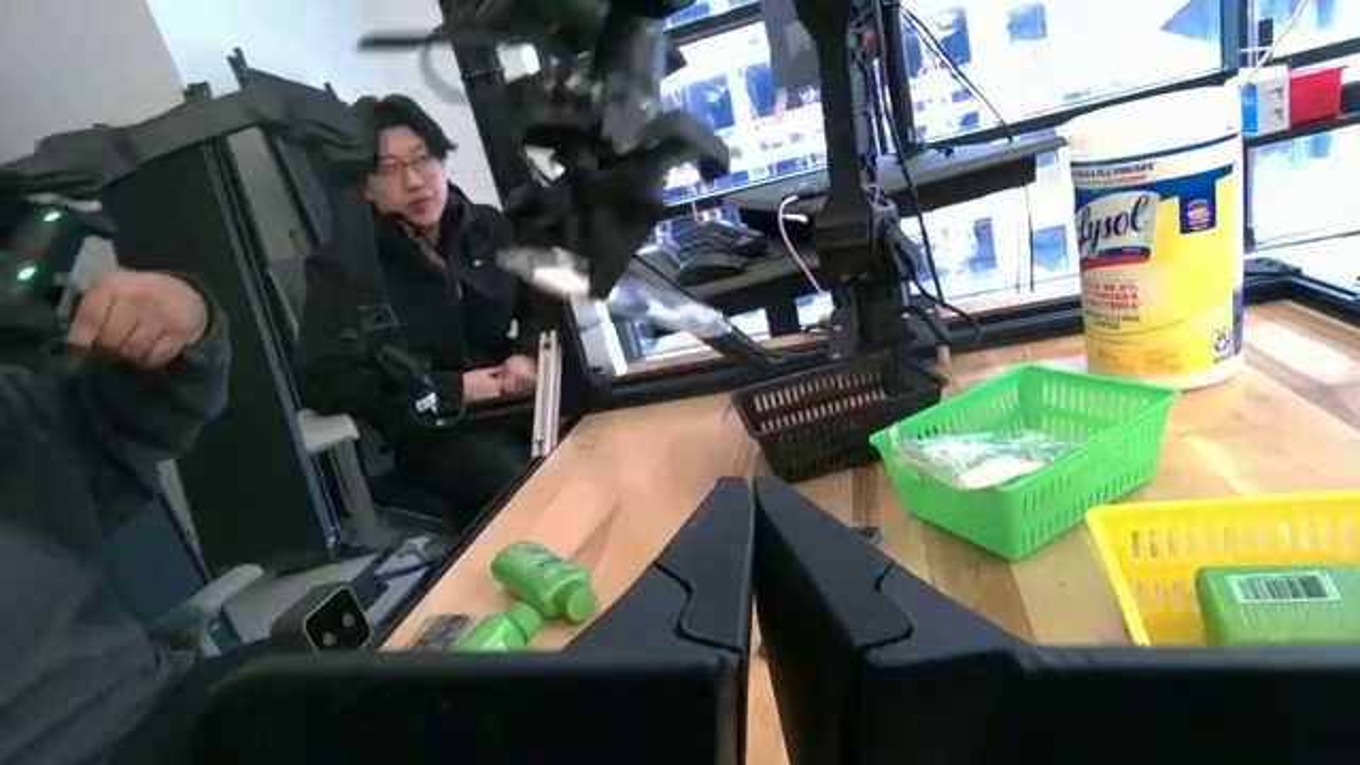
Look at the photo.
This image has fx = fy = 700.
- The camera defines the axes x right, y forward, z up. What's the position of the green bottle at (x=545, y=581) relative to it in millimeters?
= -96, 444, -126
